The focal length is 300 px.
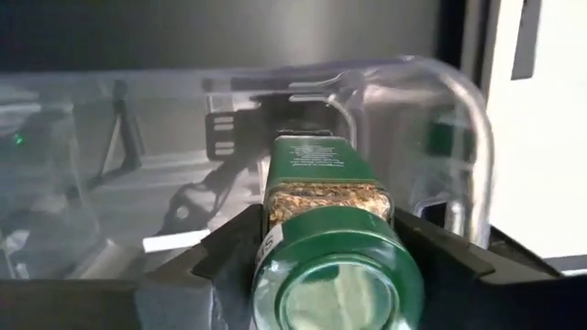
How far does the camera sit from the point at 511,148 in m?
0.21

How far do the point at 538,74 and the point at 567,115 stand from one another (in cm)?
4.4

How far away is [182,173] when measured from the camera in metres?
0.19

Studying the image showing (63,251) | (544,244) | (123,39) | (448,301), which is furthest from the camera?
(544,244)

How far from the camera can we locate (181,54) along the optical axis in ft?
0.57

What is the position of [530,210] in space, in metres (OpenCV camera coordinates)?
(0.184, 0.033, 0.230)

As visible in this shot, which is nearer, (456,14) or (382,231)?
(382,231)

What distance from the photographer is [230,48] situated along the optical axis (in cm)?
17.7

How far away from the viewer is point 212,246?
0.07 metres

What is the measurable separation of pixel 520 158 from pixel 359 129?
12.8cm

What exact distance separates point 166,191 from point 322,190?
0.461ft

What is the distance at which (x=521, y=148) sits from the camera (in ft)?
0.71

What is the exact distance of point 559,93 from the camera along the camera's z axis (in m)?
0.21

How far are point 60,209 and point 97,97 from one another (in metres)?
0.08

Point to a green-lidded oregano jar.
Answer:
(320, 228)

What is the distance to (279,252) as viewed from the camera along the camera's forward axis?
6.5 cm

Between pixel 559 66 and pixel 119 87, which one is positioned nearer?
pixel 119 87

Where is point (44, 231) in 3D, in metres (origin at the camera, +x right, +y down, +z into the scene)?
(-0.165, 0.041, 0.191)
